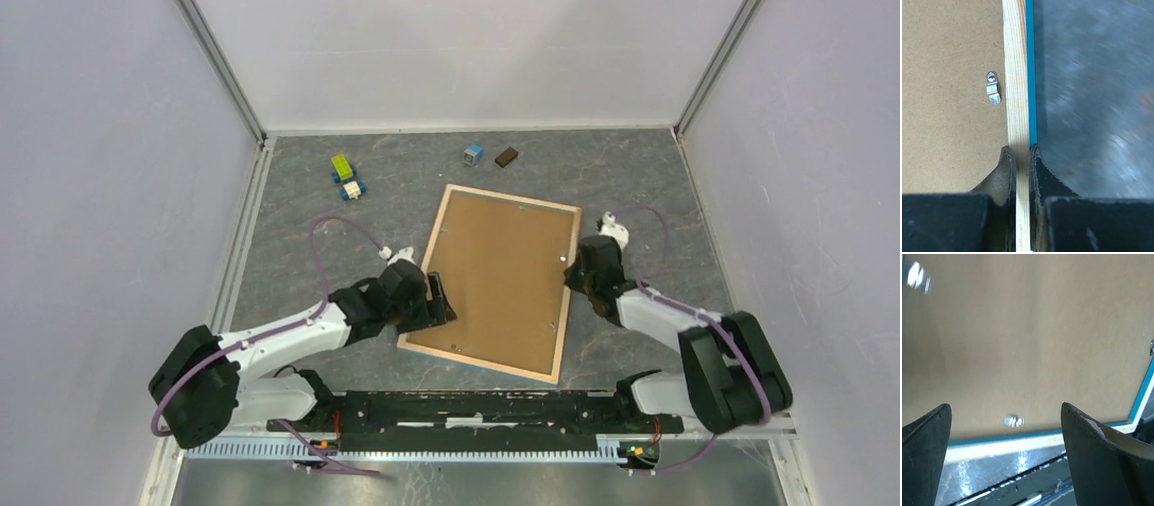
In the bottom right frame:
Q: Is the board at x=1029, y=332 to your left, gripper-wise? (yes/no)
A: No
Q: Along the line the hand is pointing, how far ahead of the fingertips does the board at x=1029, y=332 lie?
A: Approx. 3.1in
